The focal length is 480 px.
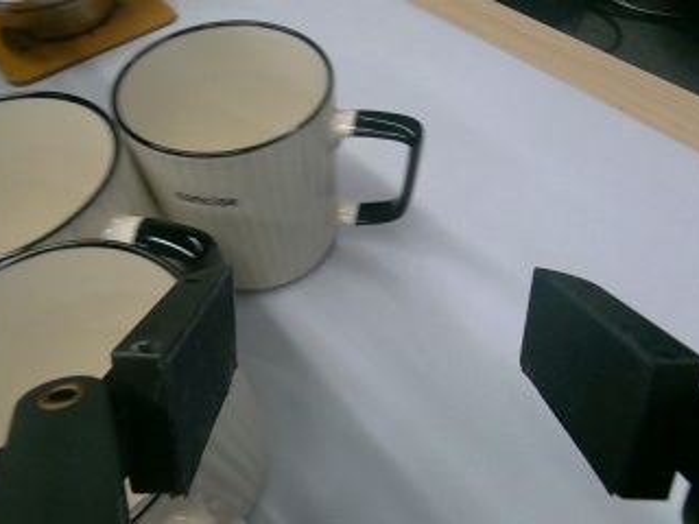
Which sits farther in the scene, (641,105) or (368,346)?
(641,105)

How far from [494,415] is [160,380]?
0.175 metres

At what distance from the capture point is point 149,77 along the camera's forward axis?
0.199 m

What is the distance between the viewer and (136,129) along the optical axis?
192 mm

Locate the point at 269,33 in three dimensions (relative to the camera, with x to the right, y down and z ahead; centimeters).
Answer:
(-3.5, -10.0, 20.7)

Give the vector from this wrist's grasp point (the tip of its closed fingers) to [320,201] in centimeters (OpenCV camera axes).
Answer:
(-1.8, -3.3, 9.6)

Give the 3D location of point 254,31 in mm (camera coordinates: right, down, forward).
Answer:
(-42, -102, 208)

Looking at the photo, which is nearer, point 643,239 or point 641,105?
point 643,239

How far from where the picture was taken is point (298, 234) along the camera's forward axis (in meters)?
0.211

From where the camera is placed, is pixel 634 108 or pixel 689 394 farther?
pixel 634 108

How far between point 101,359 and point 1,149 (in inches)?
3.80

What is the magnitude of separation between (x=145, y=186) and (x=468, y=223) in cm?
16.8

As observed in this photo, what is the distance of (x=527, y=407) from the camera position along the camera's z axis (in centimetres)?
21.0

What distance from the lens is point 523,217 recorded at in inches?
10.55

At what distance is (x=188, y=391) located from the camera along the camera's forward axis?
0.074m

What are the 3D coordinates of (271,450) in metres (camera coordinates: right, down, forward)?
(-0.033, 0.080, 0.199)

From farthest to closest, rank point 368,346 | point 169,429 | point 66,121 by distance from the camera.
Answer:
point 368,346
point 66,121
point 169,429

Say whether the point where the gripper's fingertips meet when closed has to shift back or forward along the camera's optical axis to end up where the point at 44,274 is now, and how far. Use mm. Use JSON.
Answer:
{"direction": "forward", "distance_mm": 28}

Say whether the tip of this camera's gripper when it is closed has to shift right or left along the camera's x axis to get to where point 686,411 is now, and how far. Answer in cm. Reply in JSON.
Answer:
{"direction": "right", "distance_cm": 4.3}

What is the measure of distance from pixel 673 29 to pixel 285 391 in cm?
197.1

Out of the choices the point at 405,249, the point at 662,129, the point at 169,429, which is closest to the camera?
the point at 169,429

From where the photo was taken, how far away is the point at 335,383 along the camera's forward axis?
21.6 cm

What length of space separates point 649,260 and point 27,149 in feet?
0.986

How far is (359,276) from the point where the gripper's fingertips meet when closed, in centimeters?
13.5

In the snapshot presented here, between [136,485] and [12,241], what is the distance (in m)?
0.191

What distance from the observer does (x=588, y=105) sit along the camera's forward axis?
0.320 meters

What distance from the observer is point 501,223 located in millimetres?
266
